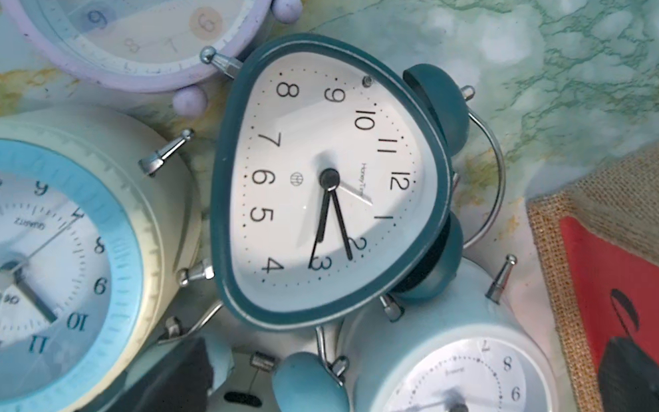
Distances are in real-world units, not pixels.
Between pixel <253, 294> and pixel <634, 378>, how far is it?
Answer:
10.1cm
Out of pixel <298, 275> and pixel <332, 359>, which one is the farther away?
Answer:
Pixel <332, 359>
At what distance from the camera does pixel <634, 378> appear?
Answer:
7.9cm
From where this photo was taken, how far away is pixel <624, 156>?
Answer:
21.1cm
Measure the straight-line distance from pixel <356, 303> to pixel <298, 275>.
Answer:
2.0cm
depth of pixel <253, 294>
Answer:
14.6cm
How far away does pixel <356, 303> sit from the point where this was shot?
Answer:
15.0cm
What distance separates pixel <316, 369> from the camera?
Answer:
17.5cm
